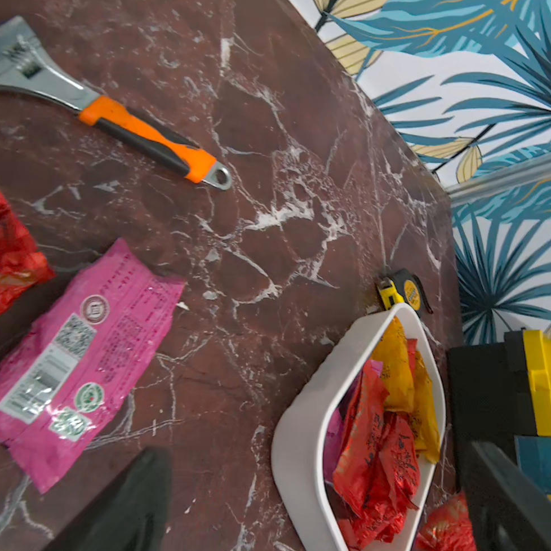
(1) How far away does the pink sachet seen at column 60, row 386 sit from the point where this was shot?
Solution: 190 millimeters.
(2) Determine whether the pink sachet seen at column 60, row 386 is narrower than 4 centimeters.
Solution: No.
